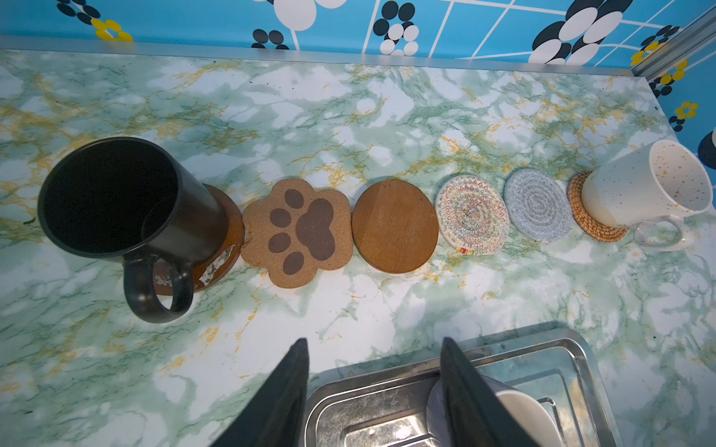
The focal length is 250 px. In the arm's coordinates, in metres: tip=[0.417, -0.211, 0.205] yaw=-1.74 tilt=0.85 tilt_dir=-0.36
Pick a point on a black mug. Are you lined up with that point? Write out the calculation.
Black mug: pixel (128, 202)
Where the gripper would land if it went straight down: (331, 325)
Offset right in the image ~ -0.188 m
Offset up in the image ~ 0.099 m
Image right, in the arm's axes = (cos(yaw), sin(yaw)) = (cos(-1.74), sin(-1.74)) = (-0.168, -0.986)
Image up, in the arm's axes = (-sin(yaw), cos(yaw)) = (0.986, -0.168)
Move = offset right * image right + offset up * image up = -0.188 * (-0.168, -0.986) + 0.099 * (0.986, -0.168) = (0.129, 0.169) m
New position = tip + move = (0.417, -0.211) + (0.129, 0.169) = (0.546, -0.042) m
Length of the move = sqrt(0.129**2 + 0.169**2) = 0.213 m
Lined up (within 0.02 m)? 0.213 >= 0.02, so no
